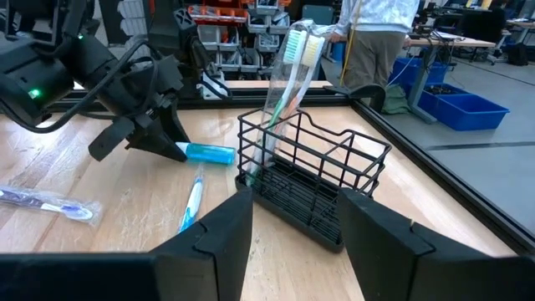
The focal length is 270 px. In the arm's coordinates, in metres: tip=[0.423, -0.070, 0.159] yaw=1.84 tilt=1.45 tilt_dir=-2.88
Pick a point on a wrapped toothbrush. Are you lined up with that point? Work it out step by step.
Wrapped toothbrush: at (288, 70)
Where the gripper would land if lowered vertically: below the picture
Offset right in the picture ≈ 0.007 m
Offset up in the picture ≈ 0.183 m
Picture right, in the arm's axes = (cos(yaw), sin(yaw)) = (cos(1.84), sin(1.84)) = (-0.266, 0.964)
Picture up, in the arm's axes = (-sin(yaw), cos(yaw)) = (-0.964, -0.266)
Move = offset right × picture right + offset up × picture up = 0.007 × (-0.266, 0.964) + 0.183 × (-0.964, -0.266) = (-0.178, -0.042) m
New position = tip + move = (0.423, -0.070) + (-0.178, -0.042) = (0.245, -0.112) m
Length of the move = √((-0.178)² + (-0.042)²) = 0.183 m
Lined up (within 0.02 m)? 0.183 ≥ 0.02, so no
